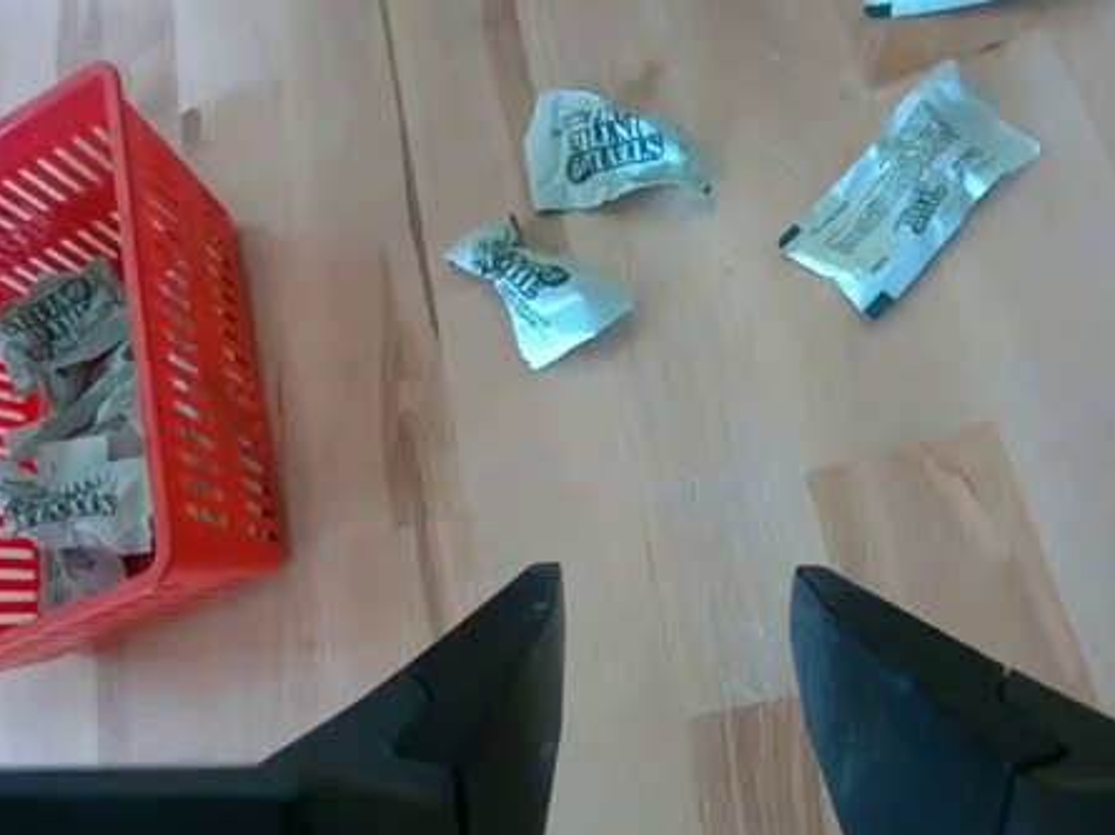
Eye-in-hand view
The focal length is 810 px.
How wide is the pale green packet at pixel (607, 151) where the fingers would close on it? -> 25 millimeters
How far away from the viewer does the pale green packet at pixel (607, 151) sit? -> 218 millimeters
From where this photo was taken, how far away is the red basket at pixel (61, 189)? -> 247 millimeters
